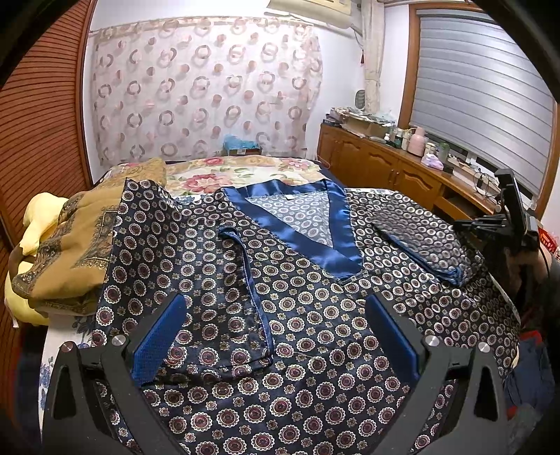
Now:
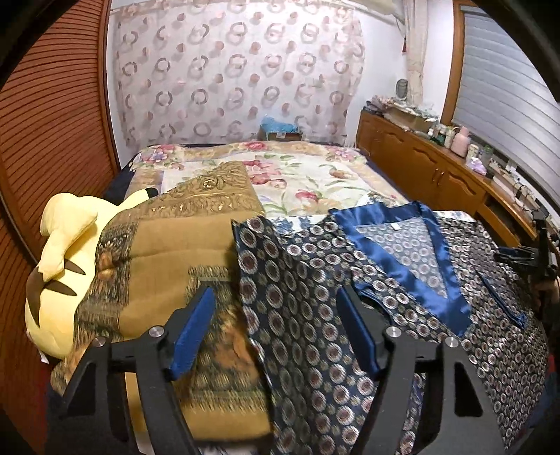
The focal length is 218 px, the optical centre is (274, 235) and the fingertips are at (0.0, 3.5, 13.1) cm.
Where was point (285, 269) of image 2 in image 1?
[157, 209]
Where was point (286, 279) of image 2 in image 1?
[156, 213]
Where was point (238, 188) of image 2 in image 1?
[148, 171]
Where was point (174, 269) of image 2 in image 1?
[95, 209]
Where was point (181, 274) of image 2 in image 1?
[97, 211]
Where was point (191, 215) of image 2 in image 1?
[115, 187]
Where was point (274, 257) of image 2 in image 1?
[149, 199]
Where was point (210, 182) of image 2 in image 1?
[134, 169]
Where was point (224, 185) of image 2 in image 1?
[141, 170]
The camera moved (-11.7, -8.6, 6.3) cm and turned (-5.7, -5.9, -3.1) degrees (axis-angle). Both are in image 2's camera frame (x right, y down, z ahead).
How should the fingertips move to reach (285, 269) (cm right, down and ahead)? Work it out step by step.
In image 1: (157, 209)
Lens distortion: too large to triangulate
Estimated depth ≈ 16.9 cm
Right of the camera = (x - centre x) × depth / focal length = (285 - 274) × 16.9 / 218 = 0.9 cm
Down from the camera = (y - centre y) × depth / focal length = (269 - 235) × 16.9 / 218 = 2.6 cm
Offset = (right, down, depth) - fingertips = (0.9, 2.6, 16.9) - (0.0, 3.5, 13.1) = (0.9, -0.9, 3.8) cm
Is that point where the fingertips would close? no
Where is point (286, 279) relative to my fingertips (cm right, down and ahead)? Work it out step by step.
In image 1: (156, 213)
Lens distortion: too large to triangulate
Estimated depth ≈ 16.5 cm
Right of the camera = (x - centre x) × depth / focal length = (286 - 274) × 16.5 / 218 = 0.9 cm
Down from the camera = (y - centre y) × depth / focal length = (279 - 235) × 16.5 / 218 = 3.3 cm
Offset = (right, down, depth) - fingertips = (0.9, 3.3, 16.5) - (0.0, 3.5, 13.1) = (0.9, -0.2, 3.4) cm
Is that point where the fingertips would close? no
